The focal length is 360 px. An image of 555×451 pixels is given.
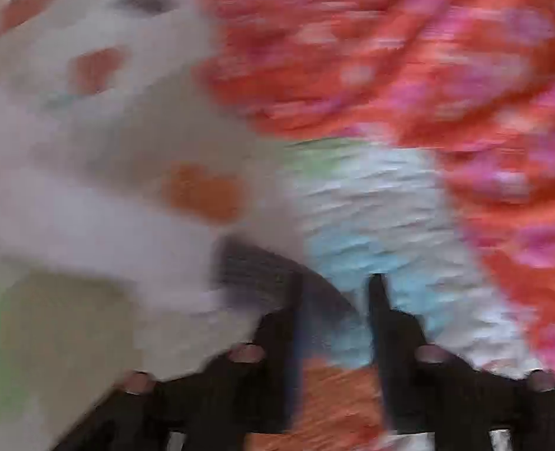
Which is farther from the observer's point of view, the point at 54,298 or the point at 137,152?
the point at 137,152

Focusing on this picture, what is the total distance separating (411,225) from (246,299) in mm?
134

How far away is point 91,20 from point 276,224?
30.4 cm

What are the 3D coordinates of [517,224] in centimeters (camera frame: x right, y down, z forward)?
(17.3, 0.3, 22.3)

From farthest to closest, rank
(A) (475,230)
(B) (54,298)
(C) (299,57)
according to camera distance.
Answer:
(C) (299,57) > (A) (475,230) > (B) (54,298)

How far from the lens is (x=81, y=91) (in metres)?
0.279

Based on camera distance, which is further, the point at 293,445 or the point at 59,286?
the point at 59,286

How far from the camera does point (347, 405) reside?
0.647ft

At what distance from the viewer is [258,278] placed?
0.230 metres

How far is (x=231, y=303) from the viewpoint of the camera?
8.74 inches

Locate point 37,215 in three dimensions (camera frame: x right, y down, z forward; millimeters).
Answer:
(-179, -2, 226)

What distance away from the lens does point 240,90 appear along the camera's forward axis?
0.973 ft

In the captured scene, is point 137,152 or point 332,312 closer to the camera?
point 332,312

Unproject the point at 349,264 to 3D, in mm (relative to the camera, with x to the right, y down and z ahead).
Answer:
(48, 27, 243)

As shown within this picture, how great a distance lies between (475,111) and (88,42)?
0.367 metres

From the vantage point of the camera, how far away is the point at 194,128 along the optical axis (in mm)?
278

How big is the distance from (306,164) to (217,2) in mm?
225

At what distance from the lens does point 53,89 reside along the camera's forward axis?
27.4cm

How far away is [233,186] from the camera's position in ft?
0.849

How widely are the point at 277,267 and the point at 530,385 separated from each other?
0.184 metres

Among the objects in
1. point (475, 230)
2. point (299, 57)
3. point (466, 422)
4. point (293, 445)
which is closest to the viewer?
point (466, 422)

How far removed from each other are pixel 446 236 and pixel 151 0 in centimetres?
38.8

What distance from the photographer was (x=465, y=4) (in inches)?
8.34
